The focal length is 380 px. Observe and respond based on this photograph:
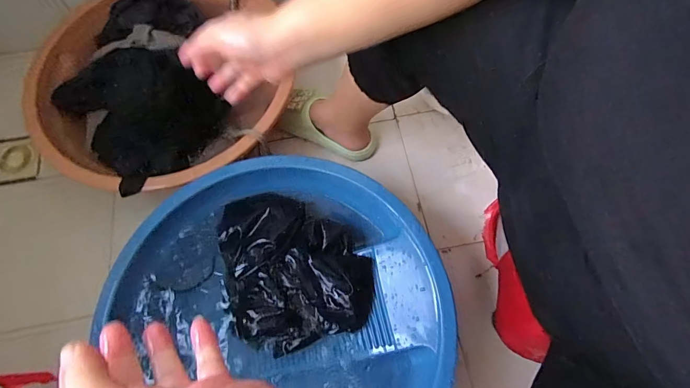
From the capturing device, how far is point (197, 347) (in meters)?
0.24

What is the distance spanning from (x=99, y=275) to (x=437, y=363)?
2.027ft

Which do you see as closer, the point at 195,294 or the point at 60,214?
the point at 195,294

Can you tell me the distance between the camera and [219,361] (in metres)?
0.23

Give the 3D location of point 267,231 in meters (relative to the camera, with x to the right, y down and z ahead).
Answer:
(-0.124, 0.060, 0.613)

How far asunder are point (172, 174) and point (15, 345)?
40.8 cm

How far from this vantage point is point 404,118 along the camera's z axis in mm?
831

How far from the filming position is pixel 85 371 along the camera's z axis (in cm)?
16.2

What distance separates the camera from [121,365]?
223mm

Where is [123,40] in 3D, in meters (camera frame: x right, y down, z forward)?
(-0.421, -0.291, 0.725)

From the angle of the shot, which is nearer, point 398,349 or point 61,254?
point 398,349

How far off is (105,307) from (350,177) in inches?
15.96

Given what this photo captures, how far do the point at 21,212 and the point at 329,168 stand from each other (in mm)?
666

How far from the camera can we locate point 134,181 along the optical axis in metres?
0.64

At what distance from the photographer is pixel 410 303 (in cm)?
54.8

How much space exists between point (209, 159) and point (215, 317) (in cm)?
26.0

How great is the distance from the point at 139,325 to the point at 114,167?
0.921 feet

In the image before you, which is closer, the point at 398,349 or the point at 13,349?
the point at 398,349

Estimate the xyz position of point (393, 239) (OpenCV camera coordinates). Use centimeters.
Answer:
(7.6, 7.0, 59.3)

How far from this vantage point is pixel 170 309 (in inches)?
22.59

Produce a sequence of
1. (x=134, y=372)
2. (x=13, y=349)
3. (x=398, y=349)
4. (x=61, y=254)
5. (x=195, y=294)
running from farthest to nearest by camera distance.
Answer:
(x=61, y=254) → (x=13, y=349) → (x=195, y=294) → (x=398, y=349) → (x=134, y=372)

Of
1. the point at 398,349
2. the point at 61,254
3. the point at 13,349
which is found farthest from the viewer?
the point at 61,254

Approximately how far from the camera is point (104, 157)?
0.67 meters
